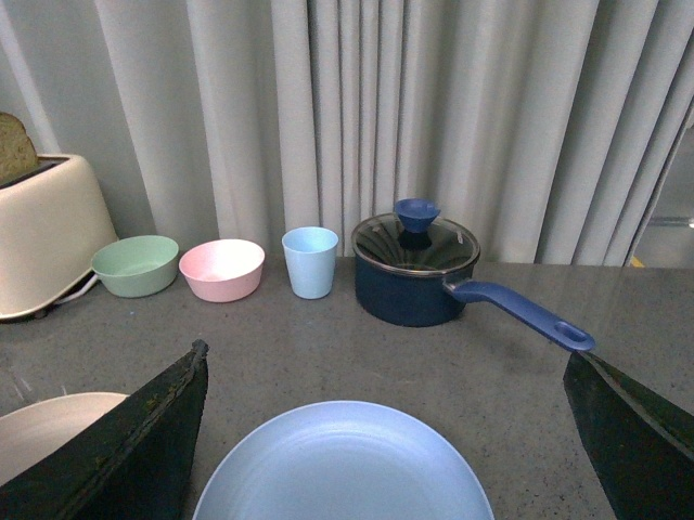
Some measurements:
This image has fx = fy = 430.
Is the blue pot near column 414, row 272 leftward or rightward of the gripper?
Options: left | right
right
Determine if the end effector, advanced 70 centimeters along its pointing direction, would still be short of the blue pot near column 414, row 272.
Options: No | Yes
No
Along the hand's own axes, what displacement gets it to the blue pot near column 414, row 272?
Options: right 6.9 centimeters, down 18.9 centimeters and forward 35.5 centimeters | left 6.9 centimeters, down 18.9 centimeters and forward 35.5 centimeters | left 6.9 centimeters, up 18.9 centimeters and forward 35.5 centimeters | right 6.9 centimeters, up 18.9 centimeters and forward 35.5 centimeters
right 6.9 centimeters, down 18.9 centimeters and forward 35.5 centimeters
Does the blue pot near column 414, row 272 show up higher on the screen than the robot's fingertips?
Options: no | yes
yes
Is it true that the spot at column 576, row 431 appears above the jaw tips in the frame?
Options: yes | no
no
